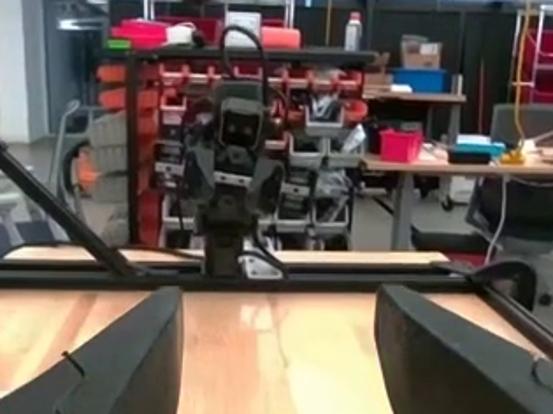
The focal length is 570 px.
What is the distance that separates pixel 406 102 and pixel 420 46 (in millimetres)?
736

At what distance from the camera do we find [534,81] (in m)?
4.745

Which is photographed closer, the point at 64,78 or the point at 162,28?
the point at 162,28

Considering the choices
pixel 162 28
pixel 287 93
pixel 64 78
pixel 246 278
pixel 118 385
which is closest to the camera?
pixel 118 385

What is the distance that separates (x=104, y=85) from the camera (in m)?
2.665

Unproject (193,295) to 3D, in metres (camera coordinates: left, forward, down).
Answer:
(0.115, 0.775, 0.122)

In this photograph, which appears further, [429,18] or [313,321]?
[429,18]

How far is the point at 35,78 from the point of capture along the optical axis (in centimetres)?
506.1

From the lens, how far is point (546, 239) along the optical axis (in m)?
3.068

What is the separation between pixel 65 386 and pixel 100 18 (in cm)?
550.5

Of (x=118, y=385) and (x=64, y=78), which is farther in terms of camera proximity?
(x=64, y=78)

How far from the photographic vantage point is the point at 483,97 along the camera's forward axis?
4.758m

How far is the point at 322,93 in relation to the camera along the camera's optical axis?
2.301 meters

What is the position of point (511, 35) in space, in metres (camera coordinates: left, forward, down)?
(-1.889, 4.779, -1.385)

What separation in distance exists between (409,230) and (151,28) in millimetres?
1624

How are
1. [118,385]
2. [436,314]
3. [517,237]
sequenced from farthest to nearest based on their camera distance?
[517,237] > [436,314] > [118,385]

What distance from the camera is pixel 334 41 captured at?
154.30 inches

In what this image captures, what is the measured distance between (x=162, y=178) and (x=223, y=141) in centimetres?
8.1

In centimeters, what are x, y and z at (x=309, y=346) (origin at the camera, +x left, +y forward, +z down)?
(-3.7, 65.3, 16.0)

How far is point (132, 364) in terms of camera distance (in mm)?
71

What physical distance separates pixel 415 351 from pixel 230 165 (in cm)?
54.6

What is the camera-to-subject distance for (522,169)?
2.551 meters

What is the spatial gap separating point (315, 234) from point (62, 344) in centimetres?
191.2
